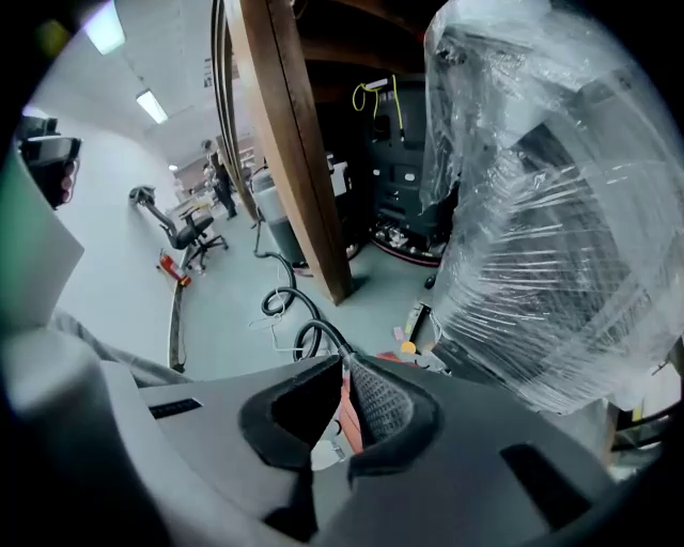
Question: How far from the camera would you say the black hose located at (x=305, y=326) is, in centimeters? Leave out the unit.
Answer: 74.3

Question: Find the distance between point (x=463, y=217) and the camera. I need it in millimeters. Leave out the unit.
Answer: 305

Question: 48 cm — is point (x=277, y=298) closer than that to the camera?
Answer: No

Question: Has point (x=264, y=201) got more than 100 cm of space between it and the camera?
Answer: No

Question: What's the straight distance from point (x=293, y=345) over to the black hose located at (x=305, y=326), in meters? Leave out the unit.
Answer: 0.174

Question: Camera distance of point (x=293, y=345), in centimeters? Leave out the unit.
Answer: 80.9

